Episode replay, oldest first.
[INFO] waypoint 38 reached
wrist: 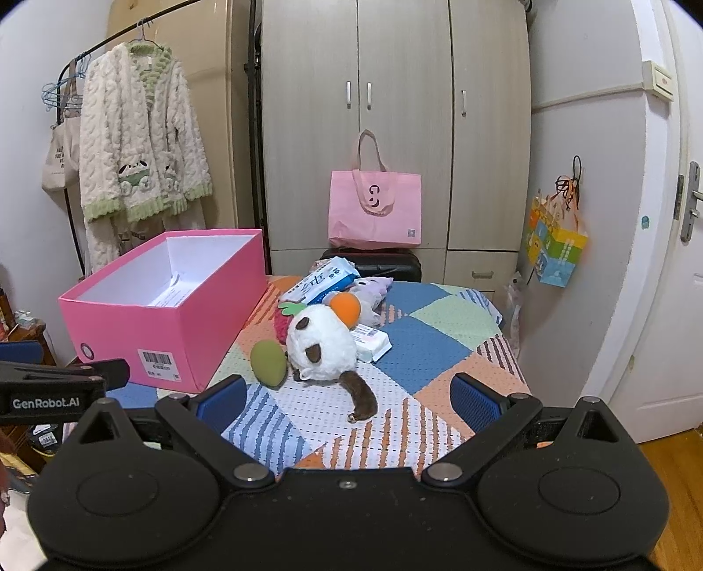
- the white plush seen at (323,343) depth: 331 millimeters
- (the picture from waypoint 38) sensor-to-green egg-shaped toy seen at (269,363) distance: 344 millimeters
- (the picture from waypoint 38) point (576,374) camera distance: 830 millimeters
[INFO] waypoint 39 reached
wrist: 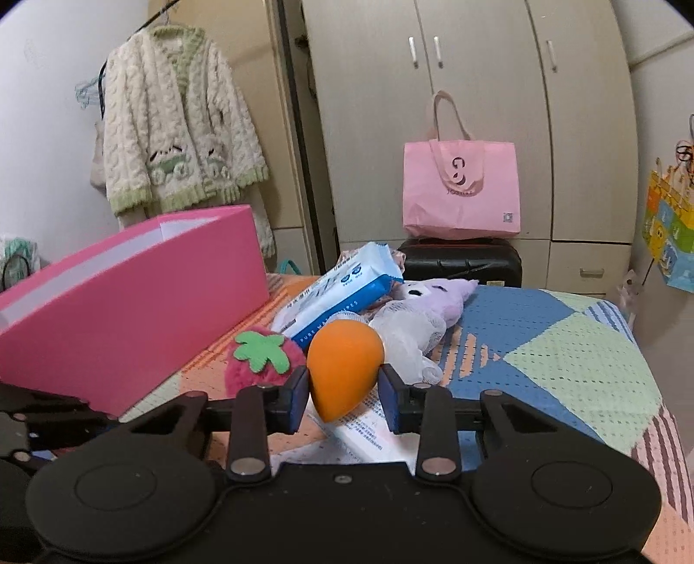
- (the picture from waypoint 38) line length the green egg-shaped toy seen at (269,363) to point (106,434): 280 millimeters
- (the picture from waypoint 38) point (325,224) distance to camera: 1209 millimeters
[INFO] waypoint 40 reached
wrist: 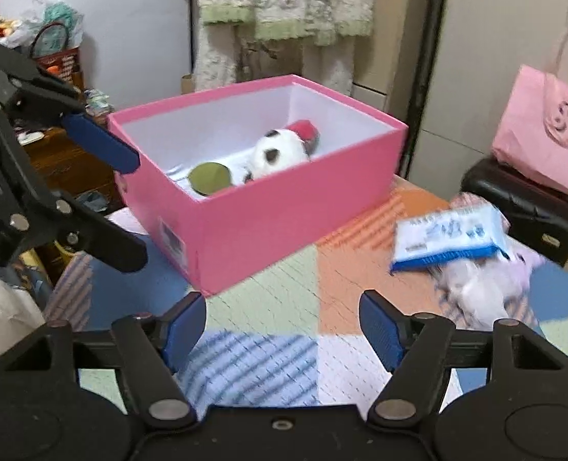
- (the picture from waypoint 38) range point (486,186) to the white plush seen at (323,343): 1106 millimeters
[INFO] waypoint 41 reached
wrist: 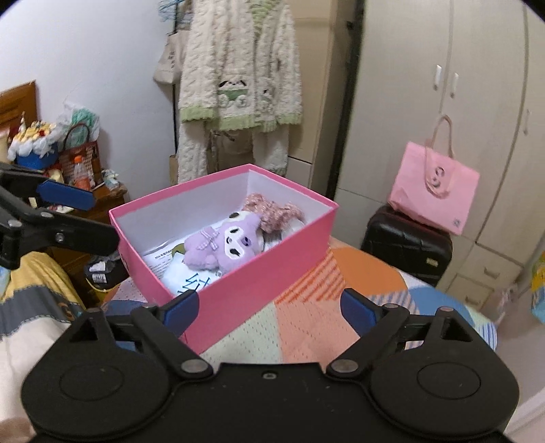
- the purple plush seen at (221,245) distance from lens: 324 millimeters
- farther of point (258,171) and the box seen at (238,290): Point (258,171)
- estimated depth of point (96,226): 115 millimeters
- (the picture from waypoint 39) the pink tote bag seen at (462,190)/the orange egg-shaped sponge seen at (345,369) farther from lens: The pink tote bag
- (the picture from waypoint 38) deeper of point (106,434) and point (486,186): Point (486,186)
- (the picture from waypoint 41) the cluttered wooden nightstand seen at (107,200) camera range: 871 millimeters
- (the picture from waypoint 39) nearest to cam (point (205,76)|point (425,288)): Point (425,288)
